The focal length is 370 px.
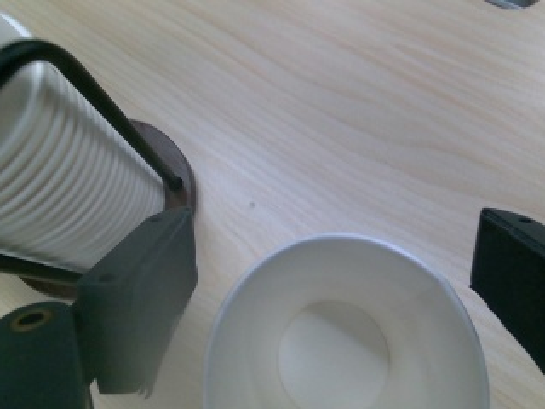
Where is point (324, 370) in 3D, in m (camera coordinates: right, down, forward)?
(0.025, 0.080, 0.176)

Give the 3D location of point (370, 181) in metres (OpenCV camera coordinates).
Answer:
(0.056, -0.013, 0.206)

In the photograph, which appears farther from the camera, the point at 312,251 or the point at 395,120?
the point at 395,120

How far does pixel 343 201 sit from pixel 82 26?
228 millimetres

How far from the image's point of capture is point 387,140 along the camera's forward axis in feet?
0.70

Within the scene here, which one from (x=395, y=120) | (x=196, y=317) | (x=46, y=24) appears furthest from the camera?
(x=46, y=24)

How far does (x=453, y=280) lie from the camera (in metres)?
0.18

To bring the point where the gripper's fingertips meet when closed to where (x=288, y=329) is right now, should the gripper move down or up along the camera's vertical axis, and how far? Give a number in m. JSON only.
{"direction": "down", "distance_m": 0.056}

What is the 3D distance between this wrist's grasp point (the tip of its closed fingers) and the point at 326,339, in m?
0.09

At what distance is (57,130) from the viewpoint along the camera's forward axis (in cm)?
12.4

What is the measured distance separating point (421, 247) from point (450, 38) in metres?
0.14

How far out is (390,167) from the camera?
0.680 ft

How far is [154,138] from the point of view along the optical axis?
22.3 centimetres

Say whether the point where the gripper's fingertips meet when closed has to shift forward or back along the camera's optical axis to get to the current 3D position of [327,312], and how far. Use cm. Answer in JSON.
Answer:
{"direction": "forward", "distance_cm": 7.4}

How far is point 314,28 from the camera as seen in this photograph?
24.9 cm

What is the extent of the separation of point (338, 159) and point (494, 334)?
0.12 meters

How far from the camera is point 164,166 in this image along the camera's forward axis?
0.19 m

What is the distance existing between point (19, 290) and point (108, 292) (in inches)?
7.31

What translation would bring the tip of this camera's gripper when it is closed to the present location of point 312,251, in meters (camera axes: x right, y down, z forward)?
(-0.004, 0.009, 0.011)

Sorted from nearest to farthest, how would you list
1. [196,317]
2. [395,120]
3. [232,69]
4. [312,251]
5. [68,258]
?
[312,251] → [68,258] → [196,317] → [395,120] → [232,69]

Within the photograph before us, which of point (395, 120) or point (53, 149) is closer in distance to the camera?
point (53, 149)

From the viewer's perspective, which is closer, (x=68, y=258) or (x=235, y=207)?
(x=68, y=258)

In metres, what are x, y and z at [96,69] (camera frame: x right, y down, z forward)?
(-0.119, -0.092, 0.260)

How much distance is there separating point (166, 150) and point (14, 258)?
0.10 m

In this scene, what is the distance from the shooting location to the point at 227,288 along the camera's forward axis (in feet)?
0.65

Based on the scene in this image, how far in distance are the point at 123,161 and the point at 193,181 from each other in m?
0.06

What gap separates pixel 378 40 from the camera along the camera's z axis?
23.8cm
